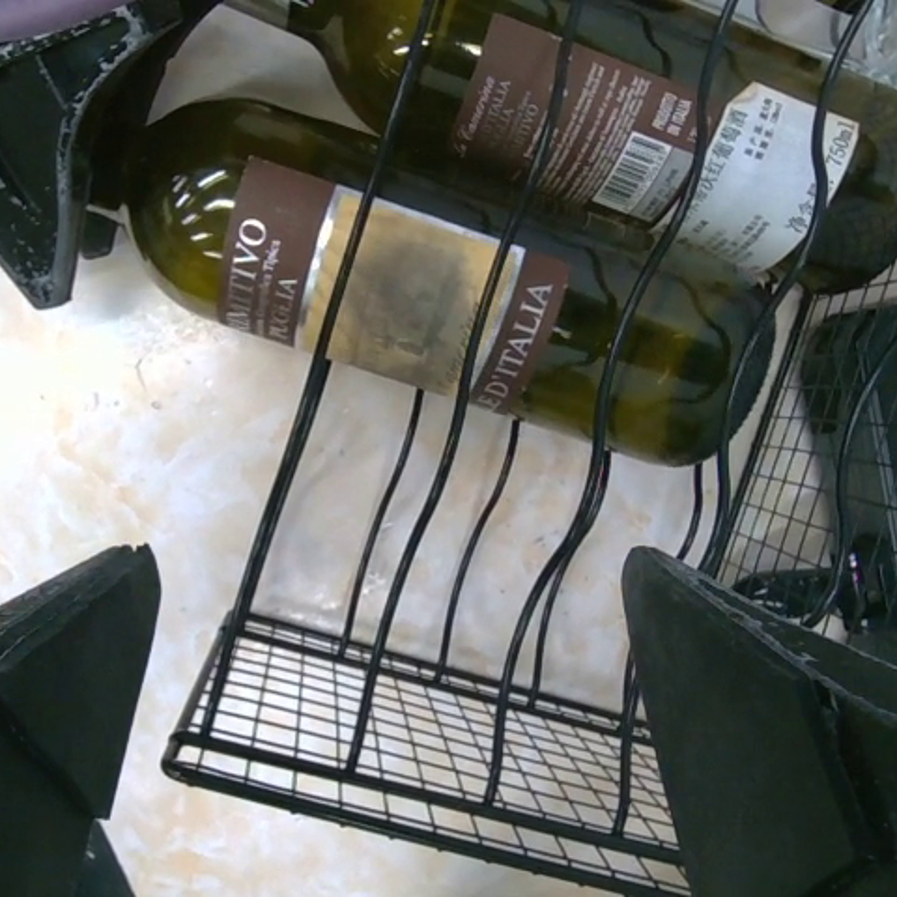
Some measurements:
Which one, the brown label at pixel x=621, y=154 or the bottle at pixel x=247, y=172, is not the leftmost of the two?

the brown label

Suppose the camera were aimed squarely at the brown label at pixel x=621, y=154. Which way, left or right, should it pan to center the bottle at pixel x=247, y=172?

left

